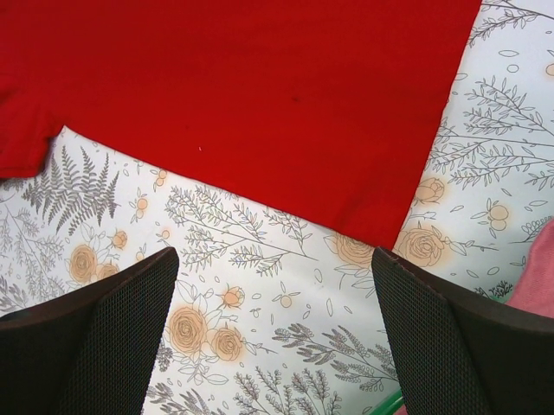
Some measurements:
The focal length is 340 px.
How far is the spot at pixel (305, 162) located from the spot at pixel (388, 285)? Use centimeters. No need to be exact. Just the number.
16
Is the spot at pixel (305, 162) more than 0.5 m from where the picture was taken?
no
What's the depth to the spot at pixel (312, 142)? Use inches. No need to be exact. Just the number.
11
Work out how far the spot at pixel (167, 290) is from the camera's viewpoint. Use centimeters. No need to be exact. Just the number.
13
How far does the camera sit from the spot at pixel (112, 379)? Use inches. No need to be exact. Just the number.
4
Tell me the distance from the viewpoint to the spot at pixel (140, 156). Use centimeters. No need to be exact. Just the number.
34
